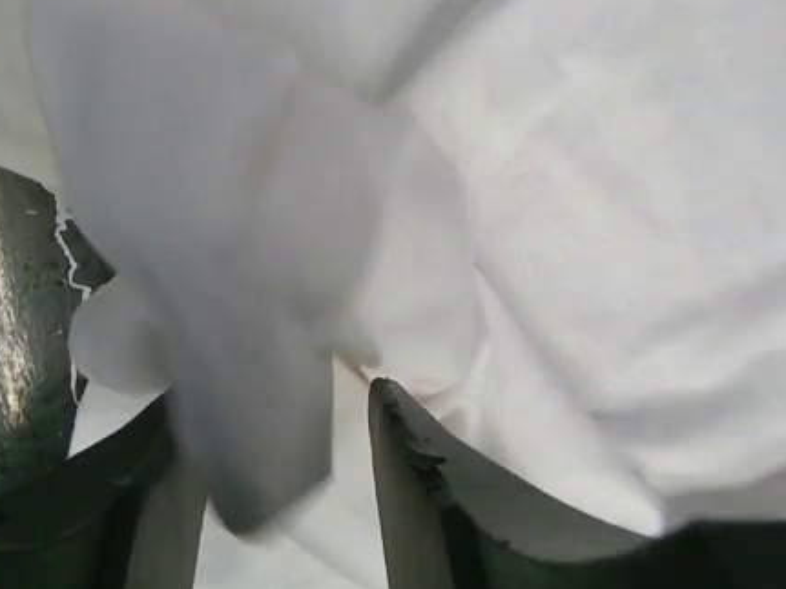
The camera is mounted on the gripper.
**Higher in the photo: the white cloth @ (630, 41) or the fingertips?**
the white cloth @ (630, 41)

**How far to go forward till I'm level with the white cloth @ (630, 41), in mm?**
130

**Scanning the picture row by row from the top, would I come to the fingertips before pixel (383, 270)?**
no

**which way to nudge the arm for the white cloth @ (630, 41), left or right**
right

